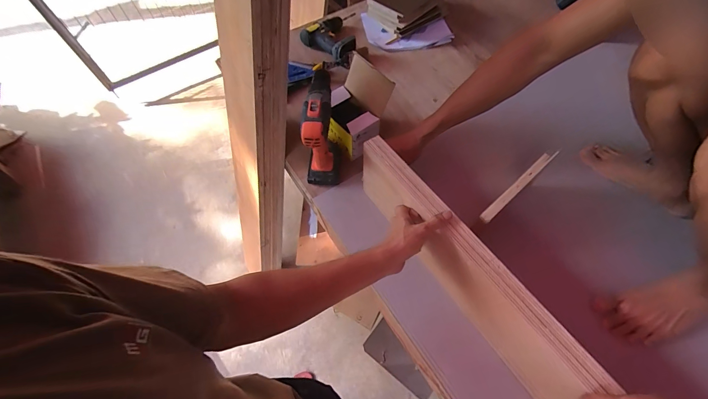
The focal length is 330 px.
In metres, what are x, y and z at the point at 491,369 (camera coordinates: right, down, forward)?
(0.279, 0.344, 0.661)

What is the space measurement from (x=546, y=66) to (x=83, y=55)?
2186 millimetres

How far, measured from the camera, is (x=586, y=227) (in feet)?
2.362

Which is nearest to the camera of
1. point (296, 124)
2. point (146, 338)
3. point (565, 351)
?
point (146, 338)

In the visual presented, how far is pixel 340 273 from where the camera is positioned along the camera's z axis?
47.4 cm

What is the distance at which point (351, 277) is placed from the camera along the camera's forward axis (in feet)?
1.573

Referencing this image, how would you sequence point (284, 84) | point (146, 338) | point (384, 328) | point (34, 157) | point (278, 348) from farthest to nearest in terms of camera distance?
1. point (34, 157)
2. point (278, 348)
3. point (384, 328)
4. point (284, 84)
5. point (146, 338)

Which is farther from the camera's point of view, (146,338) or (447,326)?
(447,326)

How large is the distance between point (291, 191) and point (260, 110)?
1.039 metres

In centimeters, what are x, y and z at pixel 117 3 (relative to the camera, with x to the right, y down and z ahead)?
(-150.6, -124.2, 207.1)

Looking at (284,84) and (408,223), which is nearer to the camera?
(408,223)

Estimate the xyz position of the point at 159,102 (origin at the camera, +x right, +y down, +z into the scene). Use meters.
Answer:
(-1.312, -0.652, 2.198)

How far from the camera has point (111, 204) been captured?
179.2cm

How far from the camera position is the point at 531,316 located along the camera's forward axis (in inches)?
19.09

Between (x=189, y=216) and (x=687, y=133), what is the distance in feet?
6.219

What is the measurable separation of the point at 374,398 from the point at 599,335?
94.1 cm

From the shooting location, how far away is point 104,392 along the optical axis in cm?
20.3

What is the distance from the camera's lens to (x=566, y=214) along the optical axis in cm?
73.7

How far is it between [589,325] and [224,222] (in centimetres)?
158.5

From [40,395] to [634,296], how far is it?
0.840 m

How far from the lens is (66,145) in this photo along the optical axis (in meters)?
1.981

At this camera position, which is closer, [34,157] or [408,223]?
[408,223]

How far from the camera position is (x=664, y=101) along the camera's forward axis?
50.4 cm
